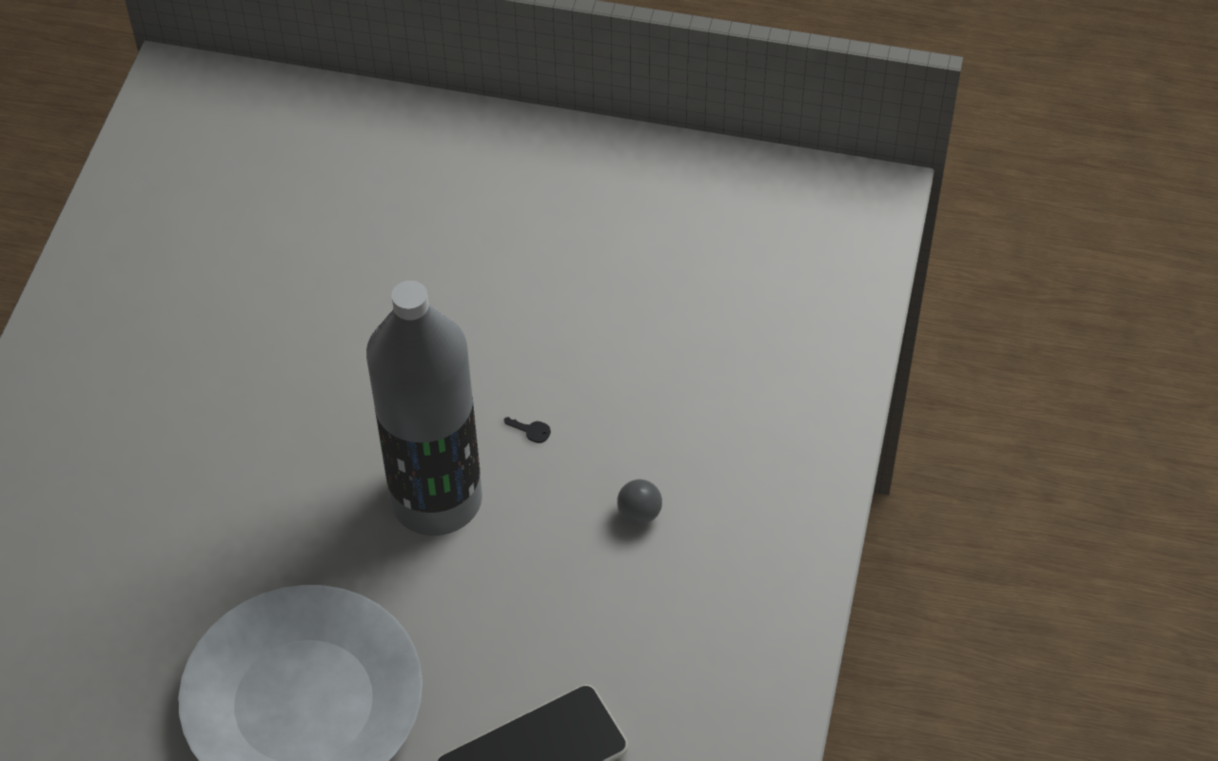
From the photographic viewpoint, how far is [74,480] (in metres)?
2.141

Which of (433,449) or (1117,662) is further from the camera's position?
(1117,662)

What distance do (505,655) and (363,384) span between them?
13.32 inches

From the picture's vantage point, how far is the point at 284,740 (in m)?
1.973

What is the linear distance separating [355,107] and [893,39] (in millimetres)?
1181

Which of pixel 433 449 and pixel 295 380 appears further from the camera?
pixel 295 380

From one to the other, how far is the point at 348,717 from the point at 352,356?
0.404 meters

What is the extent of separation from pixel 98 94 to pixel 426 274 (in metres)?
1.203

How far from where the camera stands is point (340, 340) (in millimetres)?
2237

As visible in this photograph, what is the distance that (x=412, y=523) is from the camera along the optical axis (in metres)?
2.092

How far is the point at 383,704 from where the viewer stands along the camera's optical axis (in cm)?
198.8

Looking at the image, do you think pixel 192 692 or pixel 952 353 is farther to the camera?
pixel 952 353

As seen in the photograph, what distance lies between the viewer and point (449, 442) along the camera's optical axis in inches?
78.28

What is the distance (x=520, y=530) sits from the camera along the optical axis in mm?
2103

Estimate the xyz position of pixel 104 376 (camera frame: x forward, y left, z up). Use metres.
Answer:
(2.214, 0.500, 0.004)

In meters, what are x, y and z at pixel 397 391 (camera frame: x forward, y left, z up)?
(1.917, 0.182, -0.009)

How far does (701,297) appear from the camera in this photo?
226.5 cm
